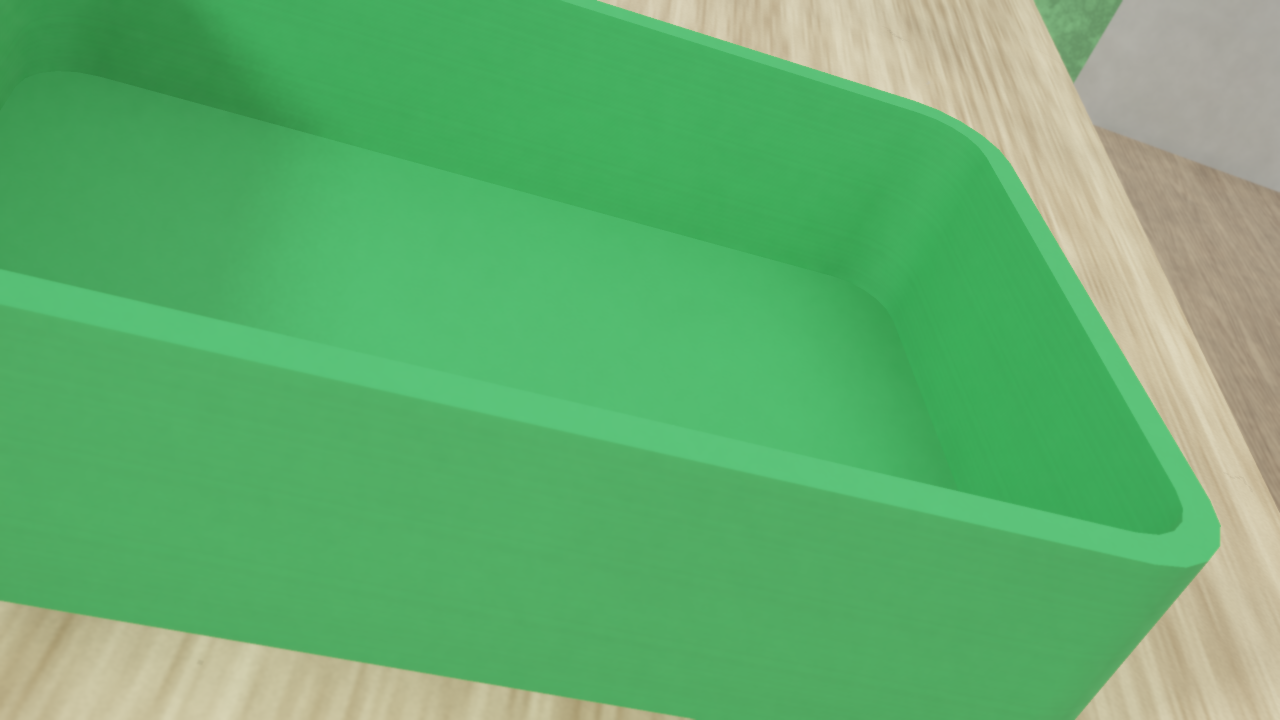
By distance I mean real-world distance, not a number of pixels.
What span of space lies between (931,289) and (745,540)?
0.408ft

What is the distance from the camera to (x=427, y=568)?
165 millimetres

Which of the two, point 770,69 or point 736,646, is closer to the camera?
point 736,646

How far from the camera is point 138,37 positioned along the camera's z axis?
9.87 inches

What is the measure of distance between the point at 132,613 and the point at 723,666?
0.075 meters

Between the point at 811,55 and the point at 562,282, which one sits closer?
the point at 562,282

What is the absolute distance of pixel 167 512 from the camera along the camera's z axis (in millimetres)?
156

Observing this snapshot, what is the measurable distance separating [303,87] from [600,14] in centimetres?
5.8

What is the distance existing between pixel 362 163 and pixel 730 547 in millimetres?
131

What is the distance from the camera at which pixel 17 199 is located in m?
0.218

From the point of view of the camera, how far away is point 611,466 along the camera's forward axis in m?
0.157

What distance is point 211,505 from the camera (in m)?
0.156

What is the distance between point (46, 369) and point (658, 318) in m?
0.132

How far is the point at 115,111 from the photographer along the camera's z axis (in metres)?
0.248

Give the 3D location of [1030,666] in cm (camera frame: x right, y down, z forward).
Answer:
(5.3, 4.2, 18.5)

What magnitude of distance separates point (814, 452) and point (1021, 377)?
0.125 ft

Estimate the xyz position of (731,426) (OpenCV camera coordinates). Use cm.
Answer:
(1.6, 1.2, 23.8)

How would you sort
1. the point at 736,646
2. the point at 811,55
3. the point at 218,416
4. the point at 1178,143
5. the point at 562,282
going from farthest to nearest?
the point at 1178,143, the point at 811,55, the point at 562,282, the point at 736,646, the point at 218,416

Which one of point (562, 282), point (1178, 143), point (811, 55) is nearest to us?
point (562, 282)

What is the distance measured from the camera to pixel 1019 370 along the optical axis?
237 millimetres

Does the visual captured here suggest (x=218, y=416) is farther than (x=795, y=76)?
No

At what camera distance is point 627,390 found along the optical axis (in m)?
0.236

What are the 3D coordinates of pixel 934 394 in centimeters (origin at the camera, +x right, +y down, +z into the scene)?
(5.7, 0.7, 26.5)
